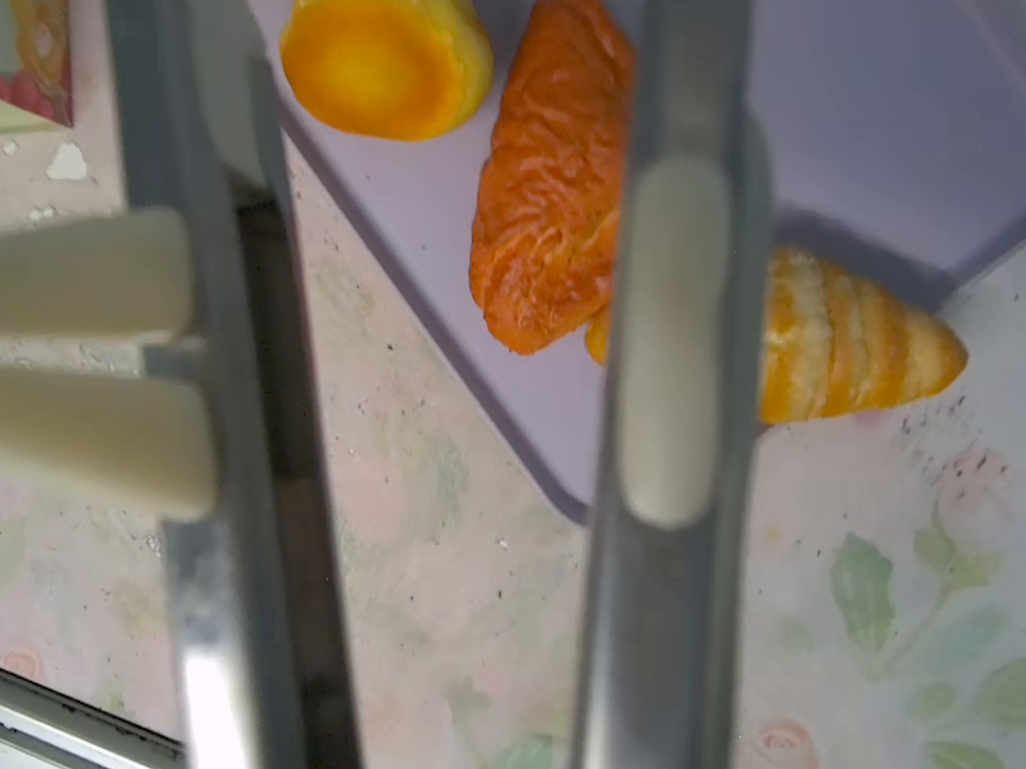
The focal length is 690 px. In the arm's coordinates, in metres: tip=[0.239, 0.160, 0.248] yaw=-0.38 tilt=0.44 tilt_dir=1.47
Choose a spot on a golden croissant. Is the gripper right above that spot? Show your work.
Golden croissant: pixel (855, 350)
Going straight down, the gripper lands at: (431, 765)
Error right in the image ≈ 0.136 m
Error up in the image ≈ 0.050 m
Image right, in the arm's axes = (cos(yaw), sin(yaw)) = (cos(-0.38), sin(-0.38)) = (0.929, -0.371)
Image up, in the arm's axes = (-sin(yaw), cos(yaw)) = (0.371, 0.929)
Move = error right · image right + error up · image up = 0.136 · (0.929, -0.371) + 0.050 · (0.371, 0.929) = (0.145, -0.004) m
Target = tip + move = (0.239, 0.160) + (0.145, -0.004) = (0.384, 0.156) m
Length of the move = √(0.145² + (-0.004)²) = 0.145 m
Lined up (within 0.02 m)? 0.145 ≥ 0.02, so no
